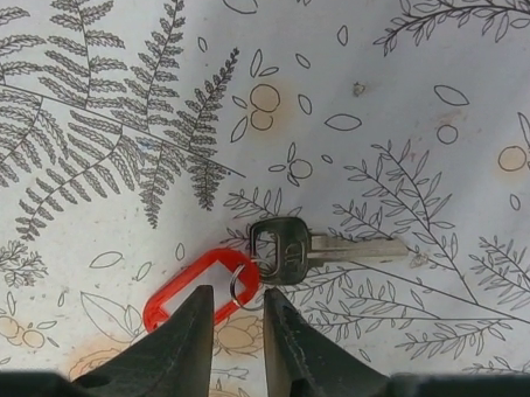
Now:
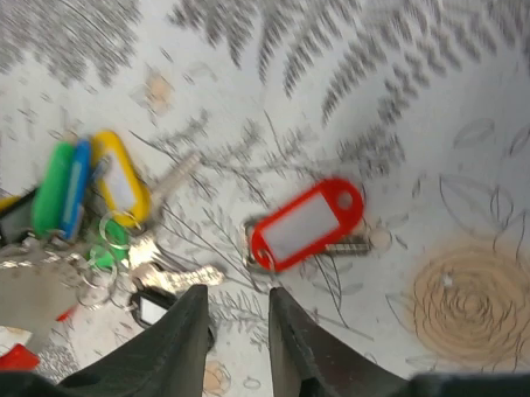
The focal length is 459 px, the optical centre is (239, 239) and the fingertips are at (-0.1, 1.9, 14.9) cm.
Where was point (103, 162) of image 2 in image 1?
out of view
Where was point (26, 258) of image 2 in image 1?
out of view
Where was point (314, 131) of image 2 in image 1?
out of view
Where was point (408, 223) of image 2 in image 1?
[56, 327]
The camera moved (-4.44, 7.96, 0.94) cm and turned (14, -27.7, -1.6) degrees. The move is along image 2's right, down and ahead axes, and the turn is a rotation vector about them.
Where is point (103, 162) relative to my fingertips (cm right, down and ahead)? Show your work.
Match in image 1: out of view, so can't triangulate
Estimated depth ≈ 21.9 cm
Right of the camera = (x - centre x) · depth / focal length = (103 - 239) · 21.9 / 459 = -6.5 cm
Down from the camera = (y - centre y) · depth / focal length = (162 - 239) · 21.9 / 459 = -3.7 cm
From the fingertips = (right, down, depth) - fingertips = (-6.5, -3.7, 21.9) - (-0.1, 1.9, 14.9) = (-6.4, -5.6, 7.0) cm
Between the fingers? no
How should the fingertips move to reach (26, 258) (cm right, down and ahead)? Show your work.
Match in image 1: out of view, so can't triangulate
Estimated depth ≈ 19.8 cm
Right of the camera = (x - centre x) · depth / focal length = (26 - 239) · 19.8 / 459 = -9.2 cm
Down from the camera = (y - centre y) · depth / focal length = (258 - 239) · 19.8 / 459 = 0.8 cm
From the fingertips = (right, down, depth) - fingertips = (-9.2, 0.8, 19.8) - (-0.1, 1.9, 14.9) = (-9.1, -1.1, 4.9) cm
Between the fingers? no
